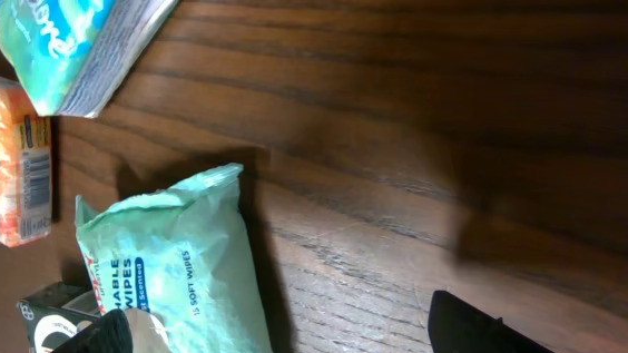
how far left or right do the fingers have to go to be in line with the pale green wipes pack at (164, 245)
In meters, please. left: 0.034 m
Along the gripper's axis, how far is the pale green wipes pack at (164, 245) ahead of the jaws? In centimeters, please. approximately 2.8 cm
